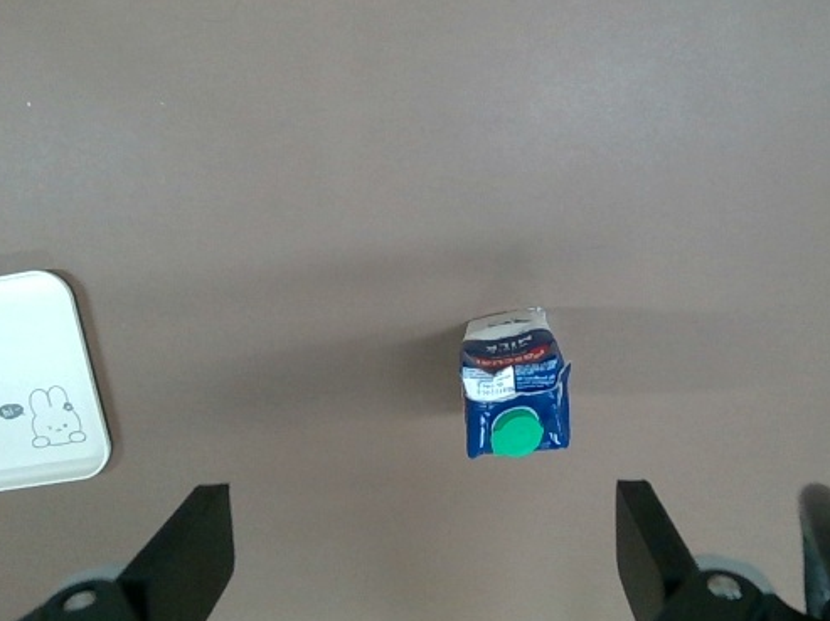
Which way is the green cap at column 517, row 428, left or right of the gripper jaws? right
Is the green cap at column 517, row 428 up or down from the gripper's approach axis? down
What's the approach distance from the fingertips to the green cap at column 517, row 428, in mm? 250
